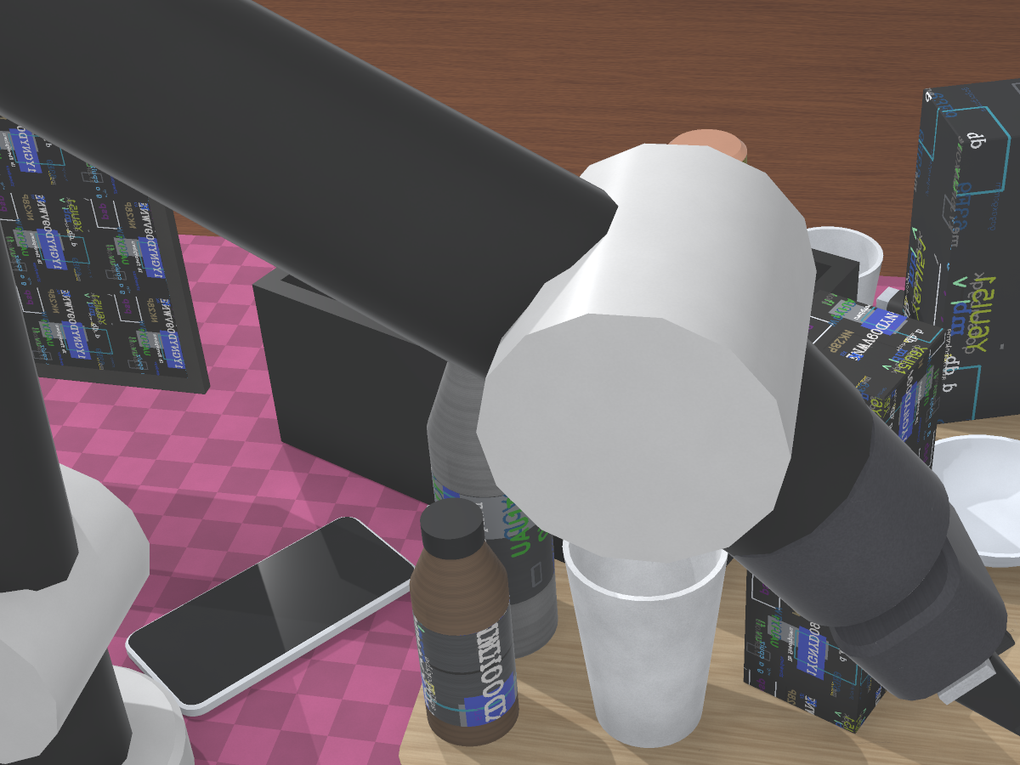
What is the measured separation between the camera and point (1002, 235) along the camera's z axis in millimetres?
940

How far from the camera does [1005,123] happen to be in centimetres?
91.5

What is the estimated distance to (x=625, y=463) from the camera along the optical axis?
19.26 inches

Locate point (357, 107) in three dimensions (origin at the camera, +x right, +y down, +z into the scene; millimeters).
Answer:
(-47, -85, 501)

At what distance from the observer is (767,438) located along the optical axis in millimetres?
472

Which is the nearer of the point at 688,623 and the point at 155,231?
the point at 688,623

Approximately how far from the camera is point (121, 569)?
2.464 feet

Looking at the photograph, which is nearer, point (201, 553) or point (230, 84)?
point (230, 84)

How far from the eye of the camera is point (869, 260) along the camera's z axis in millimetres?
1040

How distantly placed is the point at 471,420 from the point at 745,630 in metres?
0.180

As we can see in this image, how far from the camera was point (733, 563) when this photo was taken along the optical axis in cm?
92.8

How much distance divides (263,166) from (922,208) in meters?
0.586

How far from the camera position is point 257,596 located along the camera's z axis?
3.021 ft

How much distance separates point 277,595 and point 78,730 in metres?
0.183

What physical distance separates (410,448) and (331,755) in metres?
0.205

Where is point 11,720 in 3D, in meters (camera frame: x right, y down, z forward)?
(-0.217, 0.147, 0.710)

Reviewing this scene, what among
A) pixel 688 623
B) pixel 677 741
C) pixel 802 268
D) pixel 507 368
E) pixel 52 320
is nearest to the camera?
pixel 507 368
